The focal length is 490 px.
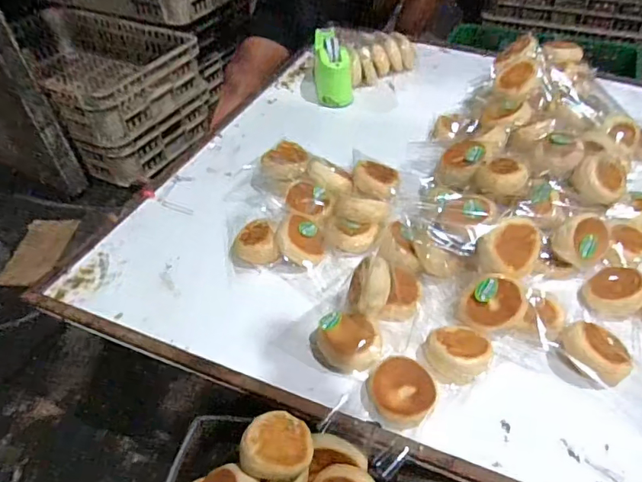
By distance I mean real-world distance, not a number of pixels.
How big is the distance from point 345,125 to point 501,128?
0.398 m

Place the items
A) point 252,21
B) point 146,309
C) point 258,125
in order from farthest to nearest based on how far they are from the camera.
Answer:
1. point 252,21
2. point 258,125
3. point 146,309

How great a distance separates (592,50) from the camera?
2.145 metres

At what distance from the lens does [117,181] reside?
1525mm

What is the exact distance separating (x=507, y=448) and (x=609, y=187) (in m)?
0.547

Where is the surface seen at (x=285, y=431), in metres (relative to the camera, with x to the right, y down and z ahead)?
(-0.047, 0.256, 0.622)

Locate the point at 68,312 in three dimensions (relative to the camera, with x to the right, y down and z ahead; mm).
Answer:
(-415, 123, 815)

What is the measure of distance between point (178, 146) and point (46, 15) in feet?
2.096

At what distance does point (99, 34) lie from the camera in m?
1.836

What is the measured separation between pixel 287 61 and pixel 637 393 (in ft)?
4.333

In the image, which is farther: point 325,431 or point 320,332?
point 320,332

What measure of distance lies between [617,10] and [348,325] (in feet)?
6.656

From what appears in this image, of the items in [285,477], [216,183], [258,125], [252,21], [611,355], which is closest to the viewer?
[285,477]

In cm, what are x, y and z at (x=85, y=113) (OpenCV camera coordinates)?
(-63.0, -32.8, 141.1)

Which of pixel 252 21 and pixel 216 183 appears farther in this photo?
pixel 252 21

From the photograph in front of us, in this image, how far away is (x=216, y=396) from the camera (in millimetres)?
707

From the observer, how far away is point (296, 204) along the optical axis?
950mm

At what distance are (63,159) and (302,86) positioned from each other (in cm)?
69.1

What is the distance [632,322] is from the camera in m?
0.741

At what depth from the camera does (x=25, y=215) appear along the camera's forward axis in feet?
4.655

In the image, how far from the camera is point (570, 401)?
65.2 cm

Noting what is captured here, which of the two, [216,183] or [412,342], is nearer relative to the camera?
[412,342]

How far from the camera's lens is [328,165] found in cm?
103.8
